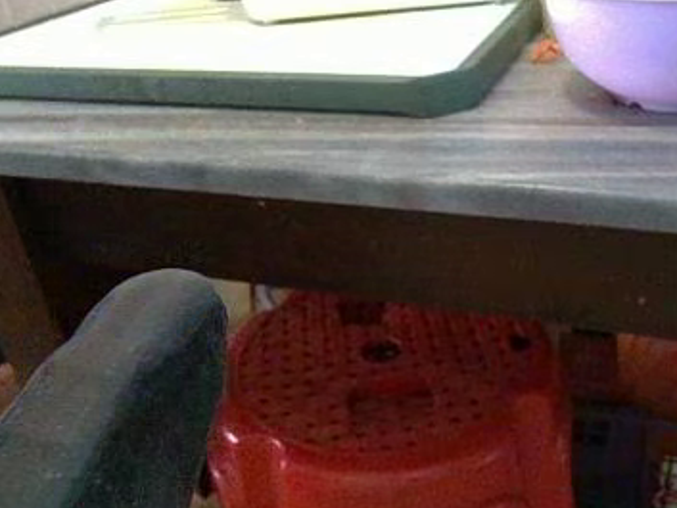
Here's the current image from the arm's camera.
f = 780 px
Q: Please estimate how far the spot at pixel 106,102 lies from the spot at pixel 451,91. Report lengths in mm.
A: Best guess: 215 millimetres.
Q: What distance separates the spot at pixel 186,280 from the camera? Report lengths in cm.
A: It's 10 centimetres away.
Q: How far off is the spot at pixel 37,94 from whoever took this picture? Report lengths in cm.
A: Its depth is about 51 centimetres.
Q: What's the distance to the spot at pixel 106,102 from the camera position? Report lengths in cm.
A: That's 49 centimetres.
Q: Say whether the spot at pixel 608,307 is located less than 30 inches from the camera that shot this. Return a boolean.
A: true
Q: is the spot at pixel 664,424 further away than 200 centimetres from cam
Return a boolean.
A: false
